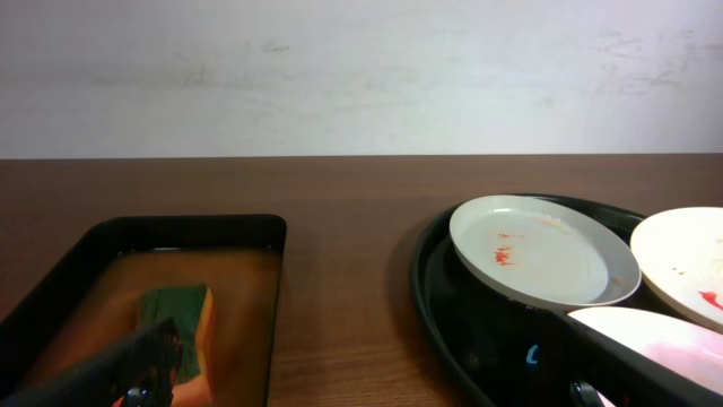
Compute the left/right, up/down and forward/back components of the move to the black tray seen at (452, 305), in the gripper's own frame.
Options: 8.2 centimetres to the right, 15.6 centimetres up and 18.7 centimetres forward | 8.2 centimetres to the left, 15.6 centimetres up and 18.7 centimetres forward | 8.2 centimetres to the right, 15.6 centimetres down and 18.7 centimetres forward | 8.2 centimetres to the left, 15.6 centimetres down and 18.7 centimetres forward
8.2 centimetres to the right, 15.6 centimetres down and 18.7 centimetres forward

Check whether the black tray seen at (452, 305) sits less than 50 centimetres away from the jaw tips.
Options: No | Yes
Yes

